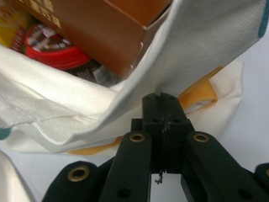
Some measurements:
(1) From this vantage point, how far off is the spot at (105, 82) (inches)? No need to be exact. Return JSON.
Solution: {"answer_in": 6}
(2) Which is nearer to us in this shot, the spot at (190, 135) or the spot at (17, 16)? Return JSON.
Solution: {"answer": "spot at (190, 135)"}
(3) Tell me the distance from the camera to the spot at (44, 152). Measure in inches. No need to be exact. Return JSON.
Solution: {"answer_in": 7}
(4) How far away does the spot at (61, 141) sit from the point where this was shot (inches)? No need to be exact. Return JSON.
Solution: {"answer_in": 4}
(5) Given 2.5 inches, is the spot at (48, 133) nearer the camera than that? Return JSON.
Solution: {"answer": false}
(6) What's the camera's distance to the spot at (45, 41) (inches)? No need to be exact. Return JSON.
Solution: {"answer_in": 5}
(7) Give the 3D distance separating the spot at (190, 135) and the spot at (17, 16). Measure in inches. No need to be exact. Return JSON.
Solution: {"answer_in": 7}
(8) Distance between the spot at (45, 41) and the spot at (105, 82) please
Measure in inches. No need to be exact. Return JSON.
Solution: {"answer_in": 2}
